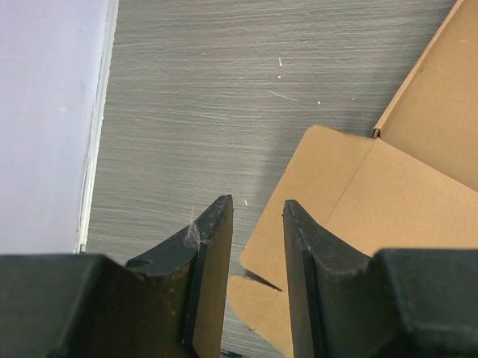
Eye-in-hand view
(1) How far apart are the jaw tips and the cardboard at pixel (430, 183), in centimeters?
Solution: My estimate: 17.8 centimeters.
